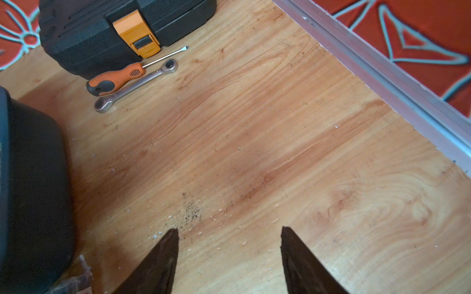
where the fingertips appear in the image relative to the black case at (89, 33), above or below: below
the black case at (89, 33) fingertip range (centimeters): 27.6
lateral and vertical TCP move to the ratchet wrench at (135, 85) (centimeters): left by 14.5 / up by 5.1
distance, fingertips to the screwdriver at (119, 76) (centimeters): 26.1
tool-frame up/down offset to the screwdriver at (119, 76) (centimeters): up by 6.3
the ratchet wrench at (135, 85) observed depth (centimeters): 24.6
